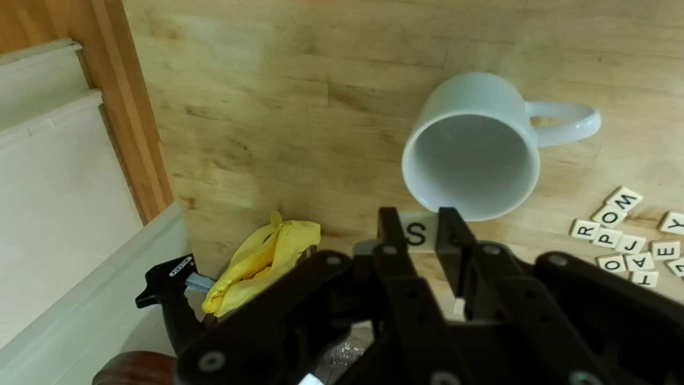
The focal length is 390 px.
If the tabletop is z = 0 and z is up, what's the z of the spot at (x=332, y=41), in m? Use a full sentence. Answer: Measured up from the tabletop, the spot at (x=332, y=41) is at 0.000 metres.
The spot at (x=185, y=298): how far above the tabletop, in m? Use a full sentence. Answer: Measured up from the tabletop, the spot at (x=185, y=298) is at 0.043 metres.
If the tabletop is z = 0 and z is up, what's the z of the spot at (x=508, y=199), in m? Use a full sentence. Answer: Measured up from the tabletop, the spot at (x=508, y=199) is at 0.094 metres.
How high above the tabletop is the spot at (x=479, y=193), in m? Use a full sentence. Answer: The spot at (x=479, y=193) is 0.078 metres above the tabletop.
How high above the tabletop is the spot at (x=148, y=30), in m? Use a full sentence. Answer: Measured up from the tabletop, the spot at (x=148, y=30) is at 0.000 metres.
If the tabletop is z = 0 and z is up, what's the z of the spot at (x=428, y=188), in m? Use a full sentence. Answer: Relative to the tabletop, the height of the spot at (x=428, y=188) is 0.086 metres.
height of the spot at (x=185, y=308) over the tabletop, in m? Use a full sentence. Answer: Measured up from the tabletop, the spot at (x=185, y=308) is at 0.059 metres.
